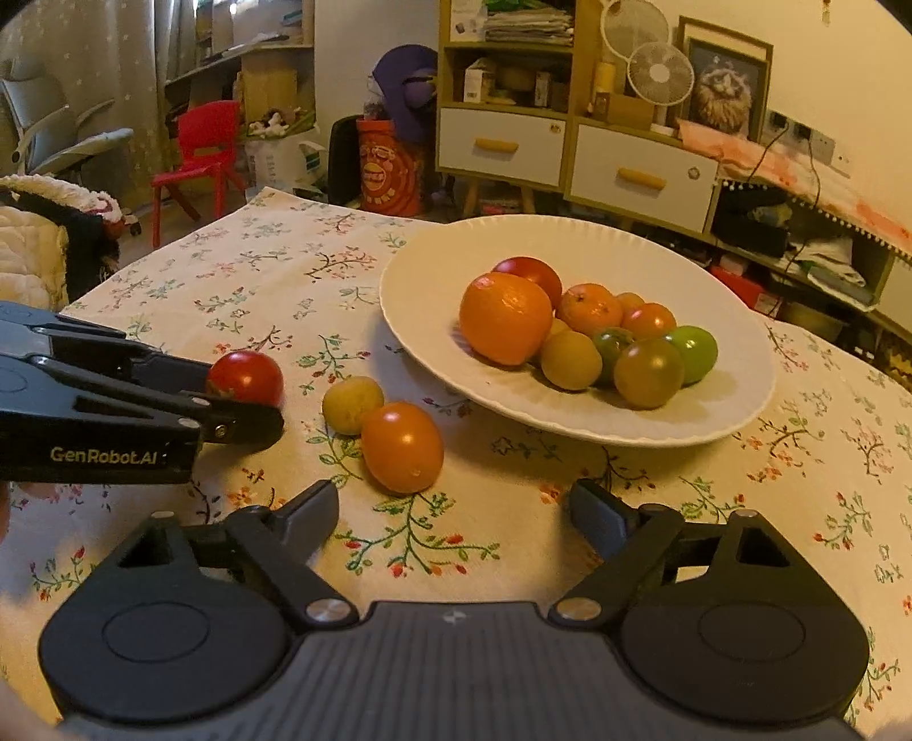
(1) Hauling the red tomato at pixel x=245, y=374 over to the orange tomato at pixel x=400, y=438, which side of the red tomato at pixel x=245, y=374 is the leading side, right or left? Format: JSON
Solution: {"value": "right"}
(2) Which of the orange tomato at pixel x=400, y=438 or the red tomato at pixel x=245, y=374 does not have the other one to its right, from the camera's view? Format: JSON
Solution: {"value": "the orange tomato"}
